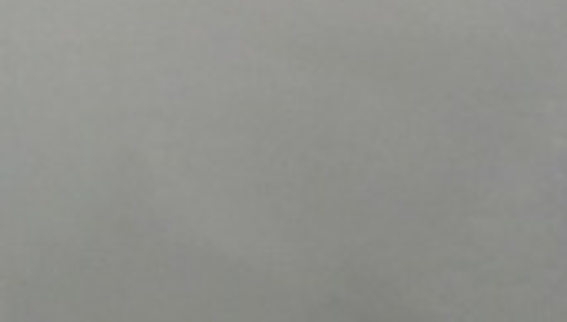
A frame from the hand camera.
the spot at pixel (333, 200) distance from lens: 169 mm
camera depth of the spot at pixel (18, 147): 187 mm
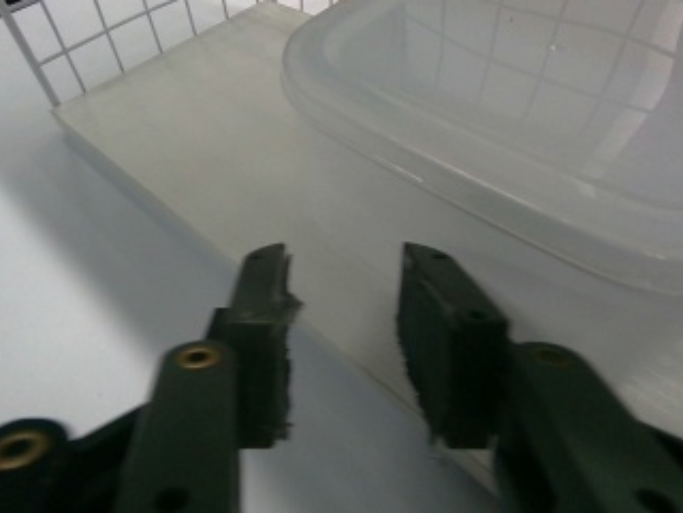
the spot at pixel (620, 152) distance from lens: 209 mm
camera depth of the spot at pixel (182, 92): 230 mm
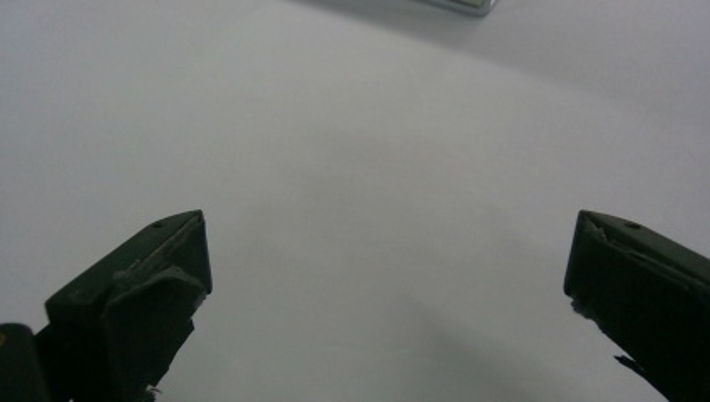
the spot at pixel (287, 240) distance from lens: 159 mm
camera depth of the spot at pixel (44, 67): 226 mm
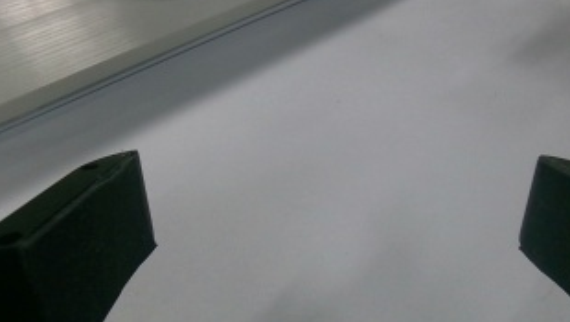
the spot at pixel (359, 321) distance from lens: 138 mm
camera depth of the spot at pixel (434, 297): 144 mm
